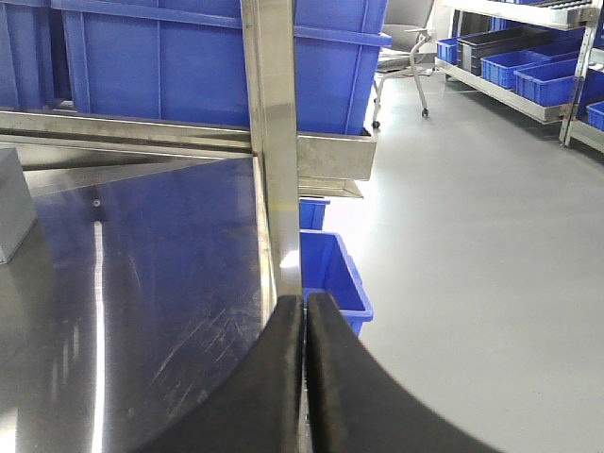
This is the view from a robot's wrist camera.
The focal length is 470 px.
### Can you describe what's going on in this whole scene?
This looks like a storage or work area with a smooth gray floor and metal frames holding blue bins. A dark, shiny surface with a metal edge runs along the left, and a blue bin sits low down beside it. More blue bins rest on a metal rack at the upper right.

### In this photo, does point (362, 225) lie less than 0.9 meters from the point the shot was taken from? True or false?
false

### what is distance of the smooth gray floor @ (472, 237) to the camera
(Unit: metres) Round it.
roughly 1.9 meters

### Depth to point (483, 140), please. (Unit: metres) Round it.
roughly 3.0 meters

### camera distance: point (432, 149) less than point (444, 295)? True or false?
false

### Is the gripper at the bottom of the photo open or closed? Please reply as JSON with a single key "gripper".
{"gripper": "closed"}

